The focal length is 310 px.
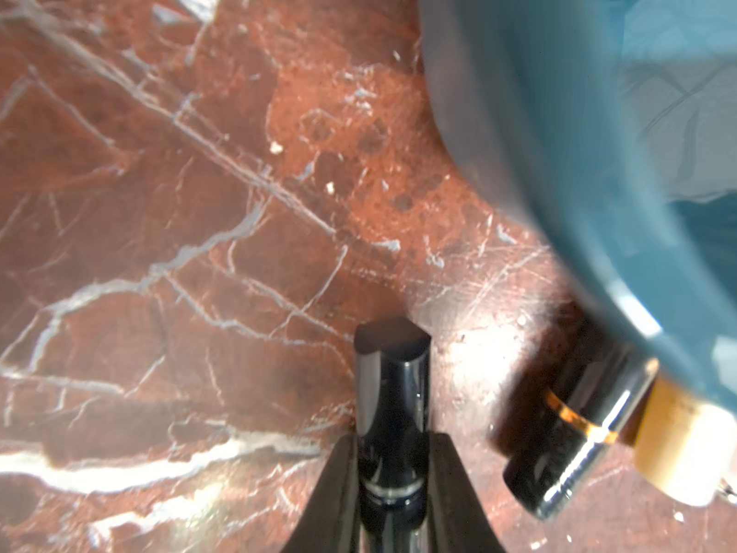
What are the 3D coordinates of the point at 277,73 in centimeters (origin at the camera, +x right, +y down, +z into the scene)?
(-2.1, -4.4, 7.4)

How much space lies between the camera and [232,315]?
0.295ft

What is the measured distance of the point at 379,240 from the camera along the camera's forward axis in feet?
0.28

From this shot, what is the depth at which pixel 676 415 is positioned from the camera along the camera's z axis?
0.09m

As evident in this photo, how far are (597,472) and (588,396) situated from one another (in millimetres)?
49

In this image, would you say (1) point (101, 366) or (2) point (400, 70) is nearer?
(2) point (400, 70)

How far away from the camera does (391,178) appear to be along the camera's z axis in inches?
3.15

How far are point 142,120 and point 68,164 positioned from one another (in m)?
0.02

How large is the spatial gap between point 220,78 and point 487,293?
85 millimetres

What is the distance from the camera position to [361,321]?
0.295 feet

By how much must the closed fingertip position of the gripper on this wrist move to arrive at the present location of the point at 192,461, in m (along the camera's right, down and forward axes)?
(-0.063, 0.004, 0.007)

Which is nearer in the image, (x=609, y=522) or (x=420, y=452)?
(x=420, y=452)

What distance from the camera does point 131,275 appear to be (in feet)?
0.29

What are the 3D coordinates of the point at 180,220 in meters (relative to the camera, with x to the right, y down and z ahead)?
(-0.047, -0.014, 0.083)

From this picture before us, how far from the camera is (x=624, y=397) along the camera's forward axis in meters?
0.08

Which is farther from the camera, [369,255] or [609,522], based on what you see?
[609,522]

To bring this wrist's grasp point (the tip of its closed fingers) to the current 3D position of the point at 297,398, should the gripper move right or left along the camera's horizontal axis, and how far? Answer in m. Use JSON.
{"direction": "left", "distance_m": 0.029}

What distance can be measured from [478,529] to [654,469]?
0.08 meters

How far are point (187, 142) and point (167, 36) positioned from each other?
21 mm

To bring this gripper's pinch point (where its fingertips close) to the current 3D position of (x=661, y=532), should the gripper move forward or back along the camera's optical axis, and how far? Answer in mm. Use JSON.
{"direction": "forward", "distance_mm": 17}

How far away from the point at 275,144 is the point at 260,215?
1.7 cm

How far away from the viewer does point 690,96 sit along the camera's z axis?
0.230 feet

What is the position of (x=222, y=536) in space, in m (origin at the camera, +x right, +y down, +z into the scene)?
(-0.049, 0.083, 0.110)

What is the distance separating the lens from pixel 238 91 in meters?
0.08

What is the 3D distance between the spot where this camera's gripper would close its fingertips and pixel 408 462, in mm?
21
